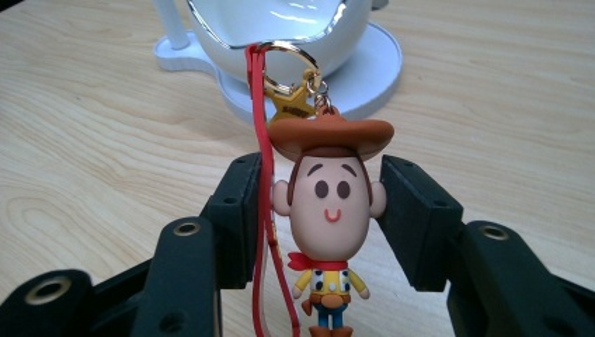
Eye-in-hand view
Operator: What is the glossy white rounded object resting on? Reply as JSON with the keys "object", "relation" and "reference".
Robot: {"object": "glossy white rounded object", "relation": "on", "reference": "light wood-grain surface"}
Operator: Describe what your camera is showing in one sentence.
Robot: A cowboy figurine keychain with a brown hat and a red strap is between two black gripper fingers, with a glossy white object behind it on a light wood-grain surface.
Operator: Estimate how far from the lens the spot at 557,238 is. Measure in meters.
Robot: About 0.169 m.
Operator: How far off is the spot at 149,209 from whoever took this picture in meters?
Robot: About 0.213 m.
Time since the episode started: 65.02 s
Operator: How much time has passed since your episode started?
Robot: 65.02 s
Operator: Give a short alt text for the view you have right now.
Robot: Cowboy keychain between black gripper fingers
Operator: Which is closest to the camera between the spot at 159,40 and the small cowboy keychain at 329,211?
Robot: The small cowboy keychain at 329,211.
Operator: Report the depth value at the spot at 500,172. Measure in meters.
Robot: About 0.200 m.
